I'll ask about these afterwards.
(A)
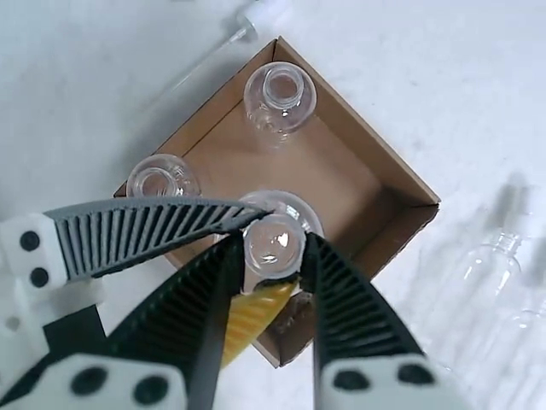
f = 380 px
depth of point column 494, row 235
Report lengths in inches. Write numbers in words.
twelve inches
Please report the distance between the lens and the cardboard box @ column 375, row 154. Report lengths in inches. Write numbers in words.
eleven inches
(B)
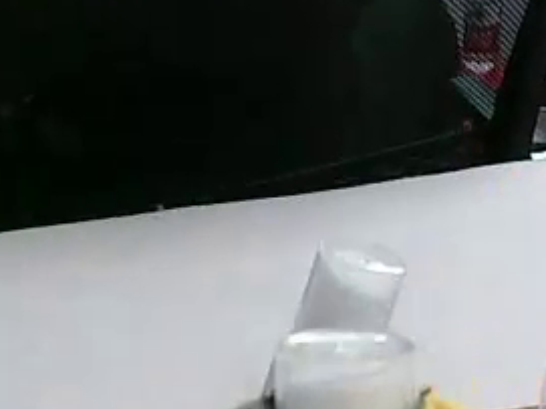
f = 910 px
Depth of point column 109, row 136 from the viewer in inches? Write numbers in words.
twenty-four inches
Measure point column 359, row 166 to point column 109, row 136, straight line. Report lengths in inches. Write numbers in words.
seven inches
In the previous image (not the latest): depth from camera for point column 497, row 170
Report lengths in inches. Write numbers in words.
twelve inches
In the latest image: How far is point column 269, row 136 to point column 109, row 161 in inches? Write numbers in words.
four inches
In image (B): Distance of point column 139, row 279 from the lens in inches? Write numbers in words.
seventeen inches
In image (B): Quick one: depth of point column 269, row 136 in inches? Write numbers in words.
twenty-five inches
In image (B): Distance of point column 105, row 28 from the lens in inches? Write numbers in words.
twenty-two inches
